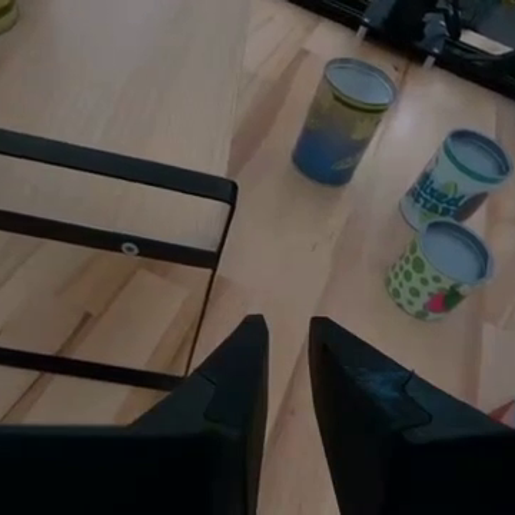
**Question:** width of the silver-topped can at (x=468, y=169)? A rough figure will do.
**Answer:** roughly 6cm

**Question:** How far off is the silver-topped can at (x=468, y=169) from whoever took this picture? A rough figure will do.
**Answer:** roughly 39cm

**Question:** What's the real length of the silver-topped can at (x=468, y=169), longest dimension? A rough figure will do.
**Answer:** roughly 10cm

